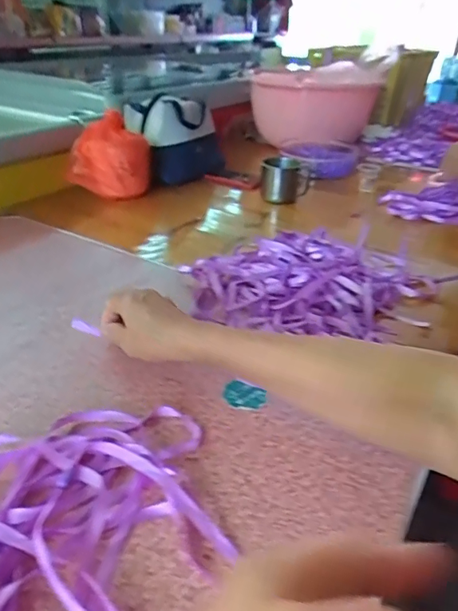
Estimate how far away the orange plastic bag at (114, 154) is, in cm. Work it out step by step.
Edges: (111, 108), (110, 199)
True size ≈ 19.1 cm
Size in the image = √((111 − 110)² + (199 − 108)²) = 91 px
Focal length ≈ 470 px
Distance from the camera = focal length × true size ÷ size in the image = 470 × 19.1 ÷ 91 = 98.6 cm
